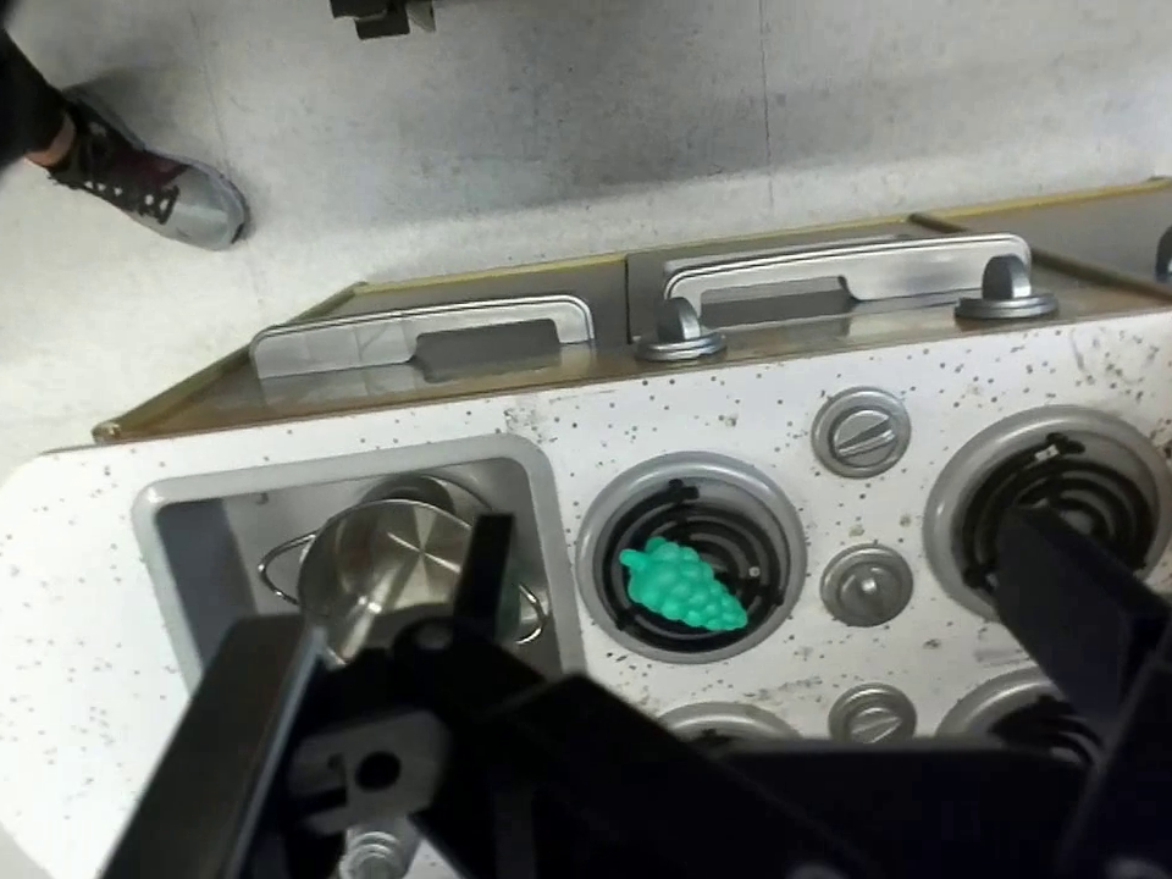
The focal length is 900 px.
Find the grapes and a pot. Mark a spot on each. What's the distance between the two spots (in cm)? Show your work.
Grapes: pixel (680, 586), depth: about 47.4 cm
Pot: pixel (376, 549), depth: about 55.8 cm
Offset in the image plane: about 18.3 cm
Depth offset = 55.8 - 47.4 = 8.4 cm
Straight-line distance = sqrt(offset in the image plane^2 + depth offset^2) = sqrt(18.3^2 + 8.4^2) = 20.1 cm
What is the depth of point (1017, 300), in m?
0.497
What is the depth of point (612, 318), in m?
0.652
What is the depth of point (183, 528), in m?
0.547
